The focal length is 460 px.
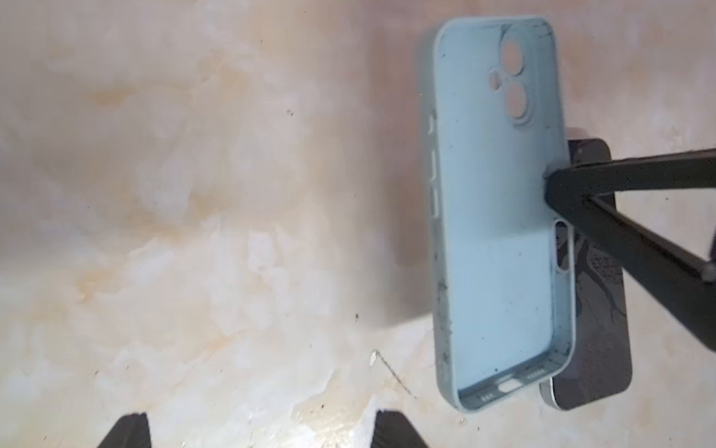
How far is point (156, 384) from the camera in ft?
0.607

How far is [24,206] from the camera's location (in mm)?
156

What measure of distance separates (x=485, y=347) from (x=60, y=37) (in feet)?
0.715

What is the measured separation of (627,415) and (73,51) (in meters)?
0.380

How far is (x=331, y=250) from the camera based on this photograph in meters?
0.233

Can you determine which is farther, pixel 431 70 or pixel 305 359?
pixel 305 359

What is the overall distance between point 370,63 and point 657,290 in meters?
0.150

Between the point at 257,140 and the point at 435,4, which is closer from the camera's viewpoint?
the point at 257,140

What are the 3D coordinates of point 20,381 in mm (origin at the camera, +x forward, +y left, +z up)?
(157, 127, -56)

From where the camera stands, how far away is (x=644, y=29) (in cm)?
38.1

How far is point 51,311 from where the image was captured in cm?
16.2

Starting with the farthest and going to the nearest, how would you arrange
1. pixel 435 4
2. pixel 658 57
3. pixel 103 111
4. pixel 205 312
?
pixel 658 57, pixel 435 4, pixel 205 312, pixel 103 111

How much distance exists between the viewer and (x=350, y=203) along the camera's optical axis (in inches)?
9.40

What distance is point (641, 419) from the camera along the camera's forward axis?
1.176 ft

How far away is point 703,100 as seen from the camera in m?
0.417

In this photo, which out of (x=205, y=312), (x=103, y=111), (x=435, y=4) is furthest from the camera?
(x=435, y=4)

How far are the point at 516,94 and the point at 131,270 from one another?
0.615 feet

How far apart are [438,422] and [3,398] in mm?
206

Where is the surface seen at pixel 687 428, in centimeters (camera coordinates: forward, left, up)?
(38.5, -21.4, -12.7)

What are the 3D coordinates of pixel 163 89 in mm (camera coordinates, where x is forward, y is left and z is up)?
(186, 85, 55)

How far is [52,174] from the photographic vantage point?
16.2cm

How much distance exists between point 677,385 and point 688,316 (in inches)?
8.72
